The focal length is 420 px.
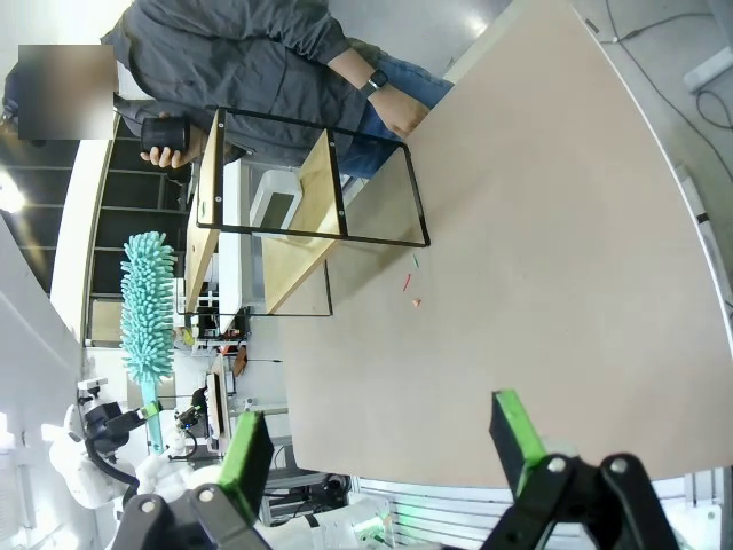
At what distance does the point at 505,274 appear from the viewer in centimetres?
54.5

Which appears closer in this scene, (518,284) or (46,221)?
(518,284)

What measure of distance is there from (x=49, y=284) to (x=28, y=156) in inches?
62.13

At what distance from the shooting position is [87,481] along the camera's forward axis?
1.959 feet

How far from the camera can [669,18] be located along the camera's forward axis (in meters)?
0.84

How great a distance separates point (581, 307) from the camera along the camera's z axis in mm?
418

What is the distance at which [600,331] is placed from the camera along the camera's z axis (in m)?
0.39

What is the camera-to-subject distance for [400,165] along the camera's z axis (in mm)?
724

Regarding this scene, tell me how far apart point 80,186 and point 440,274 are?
15.343ft

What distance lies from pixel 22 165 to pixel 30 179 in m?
0.23

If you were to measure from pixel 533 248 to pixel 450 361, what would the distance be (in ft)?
0.80

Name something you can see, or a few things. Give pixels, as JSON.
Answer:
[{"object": "dark cup", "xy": [170, 134]}]

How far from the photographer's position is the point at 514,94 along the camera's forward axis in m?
0.50

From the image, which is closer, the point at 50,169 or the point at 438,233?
the point at 438,233

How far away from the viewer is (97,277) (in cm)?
398.6

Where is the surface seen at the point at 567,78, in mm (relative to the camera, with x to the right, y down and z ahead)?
(245, -247, 408)

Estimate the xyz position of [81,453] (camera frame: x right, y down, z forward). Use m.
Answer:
(-0.512, 0.304, 0.607)

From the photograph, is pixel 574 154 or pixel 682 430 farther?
pixel 574 154
